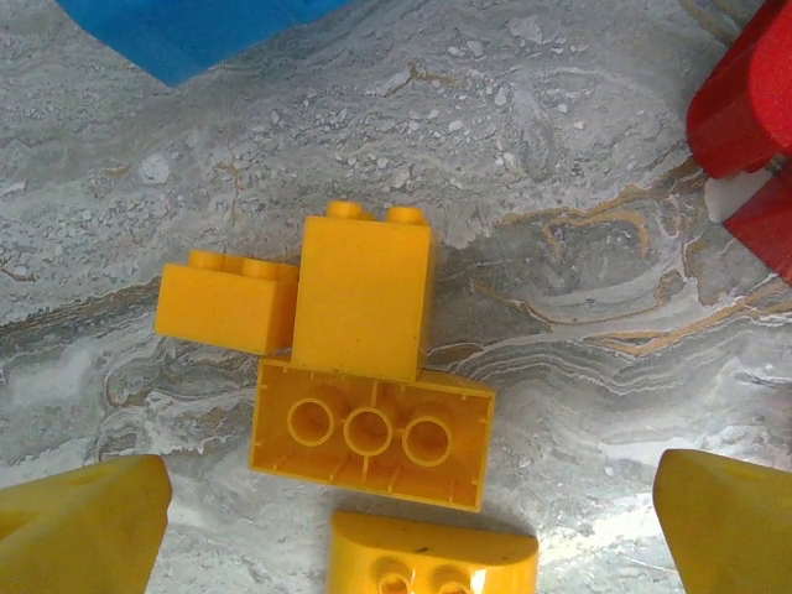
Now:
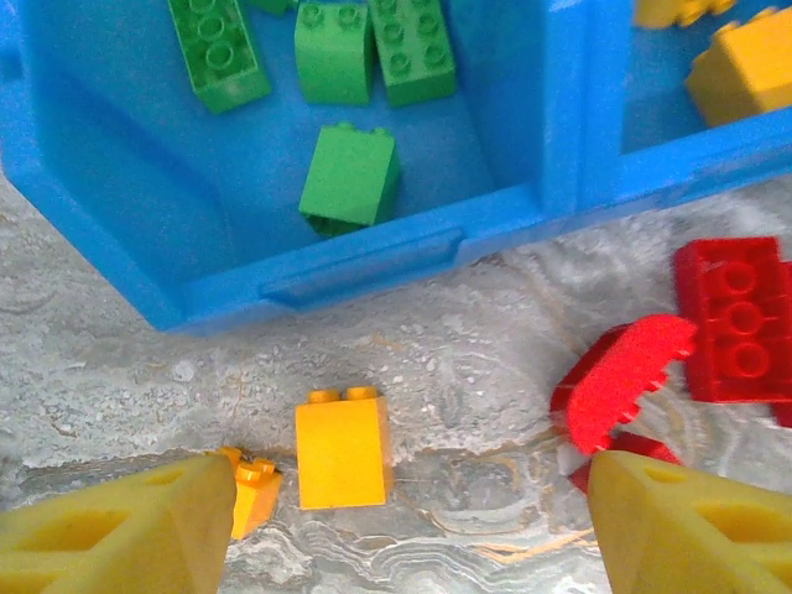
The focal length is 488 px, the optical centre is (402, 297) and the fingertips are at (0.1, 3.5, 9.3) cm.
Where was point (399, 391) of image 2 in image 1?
[459, 142]
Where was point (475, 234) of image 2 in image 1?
out of view
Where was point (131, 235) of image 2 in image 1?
out of view
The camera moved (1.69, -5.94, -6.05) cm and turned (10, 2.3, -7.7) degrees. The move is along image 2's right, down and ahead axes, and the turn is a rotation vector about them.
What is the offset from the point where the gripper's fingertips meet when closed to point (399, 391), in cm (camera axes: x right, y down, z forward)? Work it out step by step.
In image 1: (459, 142)
Lens distortion: small
With the camera's turn undone = (459, 142) rotated by (-10, -2.3, 7.7) degrees = (451, 239)
Disparity in y = 239 − 391 = -152 px
Pixels from centre = 239 − 297 = -58 px
Depth = (focal length × move down − pixels from centre × move ahead) / disparity = (488 × (-5.94) − (-58) × (-6.05)) / (-152) = (-2898.72 − 350.9) / (-152) = -3249.62 / (-152) = 21.4 cm
Right of the camera = (x − centre x) × depth / focal length = (399 − 402) × 21.4 / 488 = -0.1 cm
Down from the camera = (y − centre y) × depth / focal length = (391 − 297) × 21.4 / 488 = 4.1 cm
From the fingertips = (right, down, depth) − fingertips = (-0.1, 4.1, 21.4) − (0.1, 3.5, 9.3) = (-0.2, 0.6, 12.1) cm
Between the fingers? no
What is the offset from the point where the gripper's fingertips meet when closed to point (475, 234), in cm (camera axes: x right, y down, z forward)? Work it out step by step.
In image 1: out of view, so can't triangulate
Depth ≈ 16.6 cm
Right of the camera = (x − centre x) × depth / focal length = (475 − 402) × 16.6 / 488 = 2.5 cm
Down from the camera = (y − centre y) × depth / focal length = (234 − 297) × 16.6 / 488 = -2.1 cm
From the fingertips = (right, down, depth) − fingertips = (2.5, -2.1, 16.6) − (0.1, 3.5, 9.3) = (2.4, -5.6, 7.3) cm
Between the fingers? no
